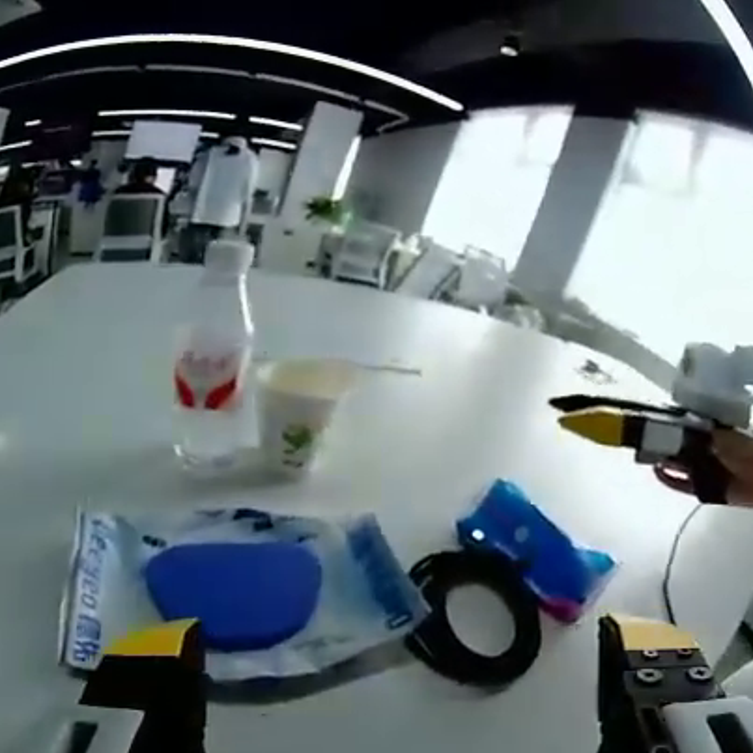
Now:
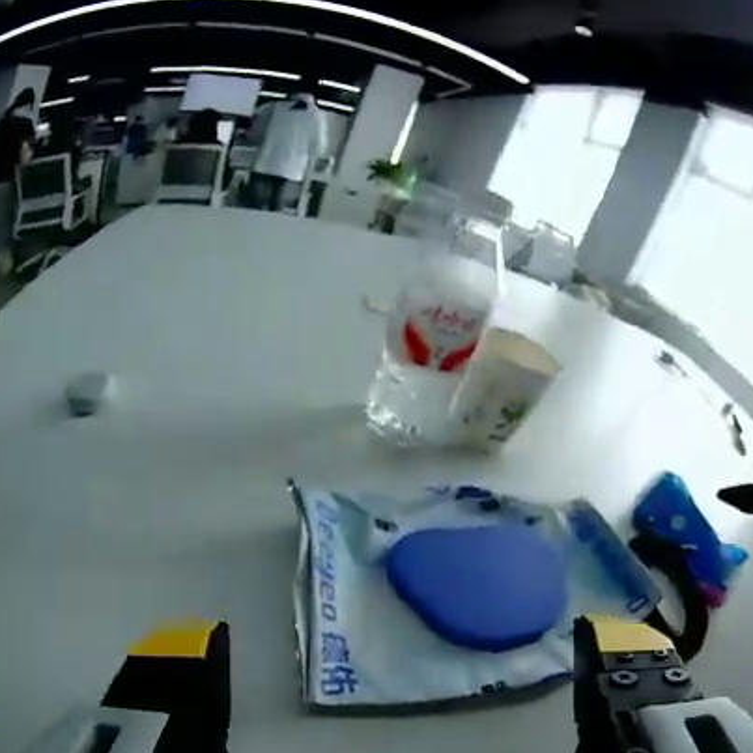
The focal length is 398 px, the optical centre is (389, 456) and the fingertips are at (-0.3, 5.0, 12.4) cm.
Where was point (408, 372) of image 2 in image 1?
[182, 412]
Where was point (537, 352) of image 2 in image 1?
[340, 380]
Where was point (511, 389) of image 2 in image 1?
[288, 417]
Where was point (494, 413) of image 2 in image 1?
[279, 440]
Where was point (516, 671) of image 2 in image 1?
[231, 670]
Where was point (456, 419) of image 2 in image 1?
[259, 447]
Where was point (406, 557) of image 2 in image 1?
[159, 568]
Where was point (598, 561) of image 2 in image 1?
[368, 577]
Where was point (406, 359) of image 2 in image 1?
[179, 401]
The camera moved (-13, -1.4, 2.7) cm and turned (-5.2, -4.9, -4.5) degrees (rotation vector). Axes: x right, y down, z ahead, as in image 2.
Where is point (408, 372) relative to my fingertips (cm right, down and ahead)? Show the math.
In image 1: (182, 412)
Lens distortion: too large to triangulate
Estimated depth ≈ 23.6 cm
Right of the camera = (x − centre x) × depth / focal length = (408 − 389) × 23.6 / 398 = 1.1 cm
Down from the camera = (y − centre y) × depth / focal length = (372 − 456) × 23.6 / 398 = -5.0 cm
From the fingertips = (right, down, depth) − fingertips = (1.1, -5.0, 23.6) − (-0.3, 5.0, 12.4) = (1.4, -10.0, 11.2) cm
If I closed now, would that point be between the fingertips? no
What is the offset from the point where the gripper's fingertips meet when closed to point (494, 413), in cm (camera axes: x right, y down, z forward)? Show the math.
In image 1: (279, 440)
Lens distortion: small
With the camera's turn undone = (279, 440) rotated by (5.2, 4.9, 4.5) degrees = (317, 397)
Disparity in x = 317 − 494 = -177 px
Pixels from centre = 317 − 389 = -72 px
Depth = (focal length × move right − pixels from centre × move ahead) / disparity = (398 × (-13) − (-72) × 2.7) / (-177) = (-5174 − (-194.4)) / (-177) = -4979.6 / (-177) = 28.1 cm
Right of the camera ≈ 7.6 cm
Down from the camera ≈ -3.1 cm
From the fingertips = (right, down, depth) − fingertips = (7.6, -3.1, 28.1) − (-0.3, 5.0, 12.4) = (7.9, -8.1, 15.7) cm
If I closed now, would that point be between the fingertips? no
